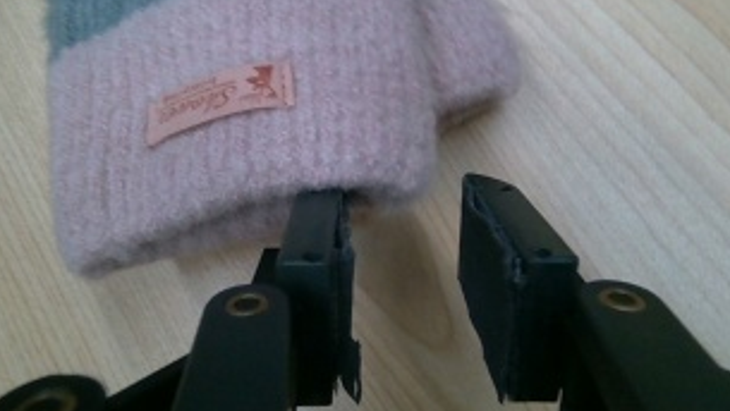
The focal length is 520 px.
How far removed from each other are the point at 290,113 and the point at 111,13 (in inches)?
2.10

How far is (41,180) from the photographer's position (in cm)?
13.9

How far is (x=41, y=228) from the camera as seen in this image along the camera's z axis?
0.449 feet

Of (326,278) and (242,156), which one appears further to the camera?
(242,156)

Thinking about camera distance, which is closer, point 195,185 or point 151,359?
point 195,185

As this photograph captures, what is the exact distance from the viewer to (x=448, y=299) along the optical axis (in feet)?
0.416

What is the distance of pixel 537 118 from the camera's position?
0.131 m

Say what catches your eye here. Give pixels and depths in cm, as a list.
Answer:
- pink ribbed cuff [250, 151]: 9.9 cm

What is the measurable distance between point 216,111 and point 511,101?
2.90 inches

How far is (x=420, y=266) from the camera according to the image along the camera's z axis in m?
0.128

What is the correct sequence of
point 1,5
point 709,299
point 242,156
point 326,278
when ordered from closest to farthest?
point 326,278
point 242,156
point 709,299
point 1,5

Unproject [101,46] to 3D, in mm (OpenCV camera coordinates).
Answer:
(-58, -35, 112)

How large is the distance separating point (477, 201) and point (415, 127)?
22 millimetres

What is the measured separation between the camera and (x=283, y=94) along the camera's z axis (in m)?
0.100

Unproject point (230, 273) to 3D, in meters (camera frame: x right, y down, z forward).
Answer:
(-0.033, 0.017, 0.130)

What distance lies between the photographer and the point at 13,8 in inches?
5.80

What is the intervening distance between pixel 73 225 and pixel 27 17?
8.2cm

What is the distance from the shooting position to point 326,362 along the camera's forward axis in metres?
0.073
